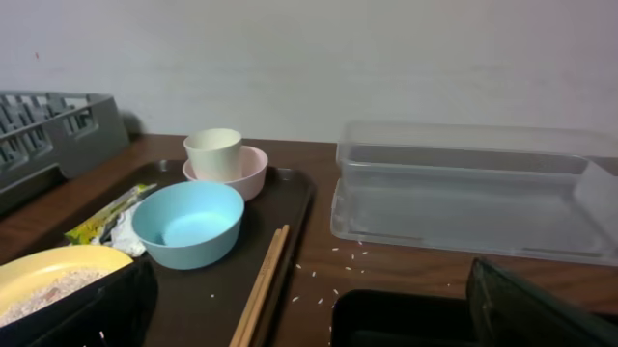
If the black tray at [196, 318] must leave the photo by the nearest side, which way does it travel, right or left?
left
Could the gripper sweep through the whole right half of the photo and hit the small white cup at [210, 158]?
no
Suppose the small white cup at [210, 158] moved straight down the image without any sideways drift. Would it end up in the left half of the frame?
yes
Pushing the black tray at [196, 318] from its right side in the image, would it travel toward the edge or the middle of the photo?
the edge
